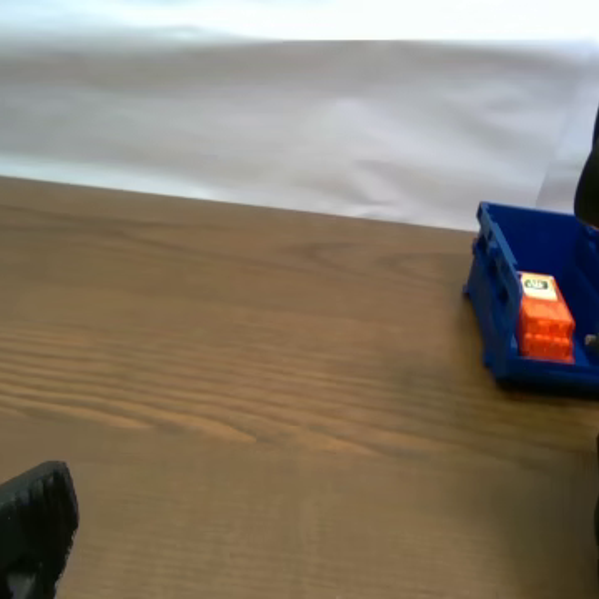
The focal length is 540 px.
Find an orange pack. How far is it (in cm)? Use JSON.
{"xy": [544, 318], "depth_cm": 39.4}
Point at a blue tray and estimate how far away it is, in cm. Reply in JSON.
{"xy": [529, 240], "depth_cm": 48.4}
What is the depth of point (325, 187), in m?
0.610
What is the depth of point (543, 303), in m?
0.407
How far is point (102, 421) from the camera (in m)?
0.323
